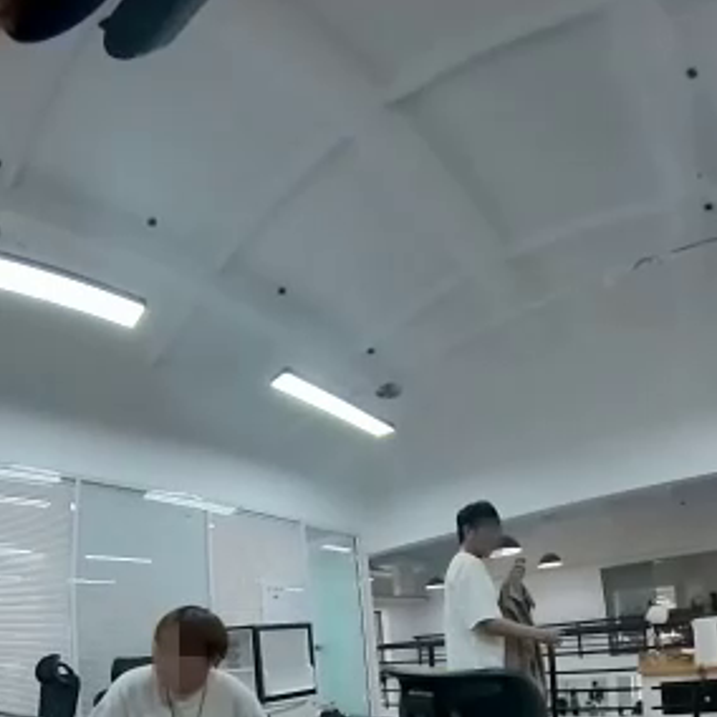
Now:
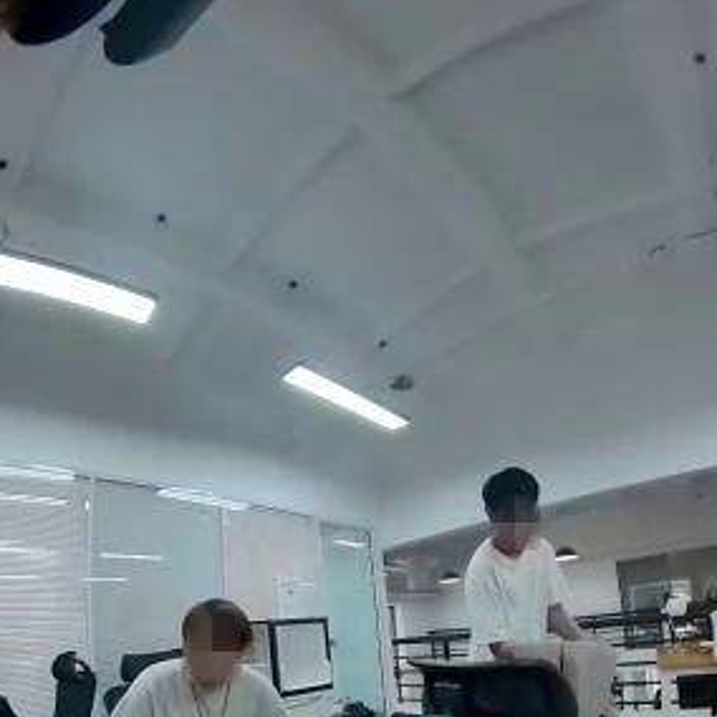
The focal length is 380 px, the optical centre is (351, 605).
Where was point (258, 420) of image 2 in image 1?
[245, 424]
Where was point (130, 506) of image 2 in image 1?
[115, 508]
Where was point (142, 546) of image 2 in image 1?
[127, 550]
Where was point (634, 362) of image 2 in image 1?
[620, 372]
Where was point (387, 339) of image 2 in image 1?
[375, 346]
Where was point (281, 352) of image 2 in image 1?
[269, 357]
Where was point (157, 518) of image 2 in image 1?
[143, 521]
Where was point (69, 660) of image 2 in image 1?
[53, 663]
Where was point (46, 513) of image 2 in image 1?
[33, 515]
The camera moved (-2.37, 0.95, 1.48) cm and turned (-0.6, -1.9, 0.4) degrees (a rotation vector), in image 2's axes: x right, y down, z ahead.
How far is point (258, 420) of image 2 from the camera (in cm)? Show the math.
In image 1: (245, 424)
Lens distortion: too large to triangulate
Depth ~ 354.1 cm
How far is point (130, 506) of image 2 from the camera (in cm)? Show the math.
In image 1: (115, 508)
Lens distortion: too large to triangulate
Depth ~ 261.8 cm
